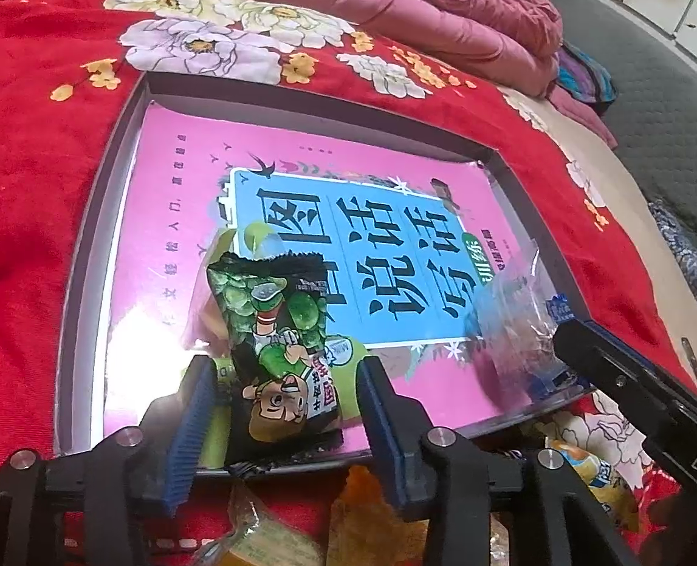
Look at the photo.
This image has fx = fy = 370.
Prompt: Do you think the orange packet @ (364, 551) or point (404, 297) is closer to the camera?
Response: orange packet @ (364, 551)

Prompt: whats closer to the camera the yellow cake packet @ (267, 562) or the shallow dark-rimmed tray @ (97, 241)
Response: yellow cake packet

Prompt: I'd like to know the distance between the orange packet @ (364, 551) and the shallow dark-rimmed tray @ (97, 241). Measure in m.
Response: 0.155

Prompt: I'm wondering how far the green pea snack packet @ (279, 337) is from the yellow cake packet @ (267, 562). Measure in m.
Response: 0.074

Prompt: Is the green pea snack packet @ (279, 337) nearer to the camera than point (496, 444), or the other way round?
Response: green pea snack packet @ (279, 337)

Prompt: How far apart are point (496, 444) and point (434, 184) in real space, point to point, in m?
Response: 0.197

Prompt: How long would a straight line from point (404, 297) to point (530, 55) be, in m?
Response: 0.935

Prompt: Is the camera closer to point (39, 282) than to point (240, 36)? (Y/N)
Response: Y

